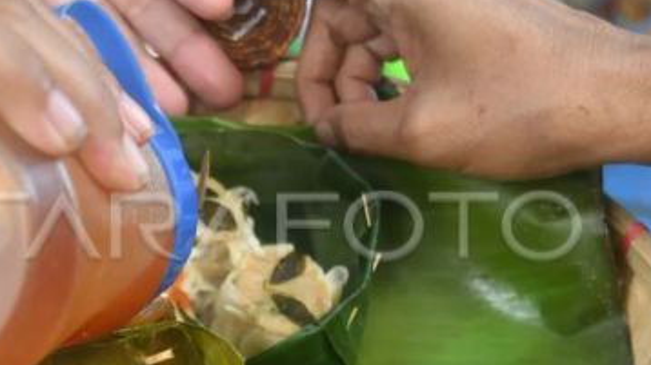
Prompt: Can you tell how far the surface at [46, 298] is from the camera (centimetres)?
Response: approximately 56.2 cm

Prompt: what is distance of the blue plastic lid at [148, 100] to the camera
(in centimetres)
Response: approximately 61.6 cm

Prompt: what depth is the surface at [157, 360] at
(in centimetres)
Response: approximately 68.3 cm

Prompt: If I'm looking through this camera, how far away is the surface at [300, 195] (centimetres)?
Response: approximately 79.6 cm

